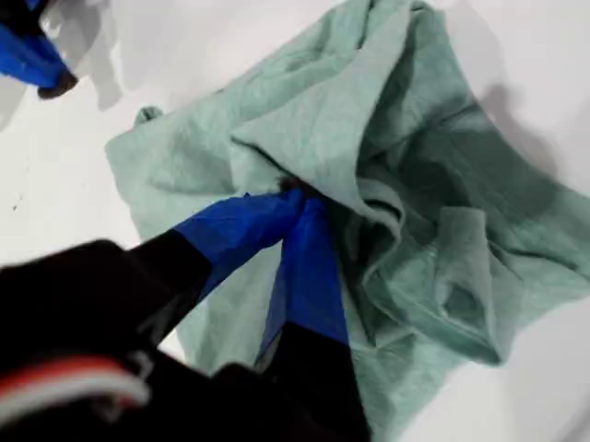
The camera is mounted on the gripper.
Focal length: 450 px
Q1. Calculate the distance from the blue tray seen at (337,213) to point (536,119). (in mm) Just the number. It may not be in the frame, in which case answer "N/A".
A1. N/A

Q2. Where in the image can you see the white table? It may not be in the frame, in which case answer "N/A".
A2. (55,184)

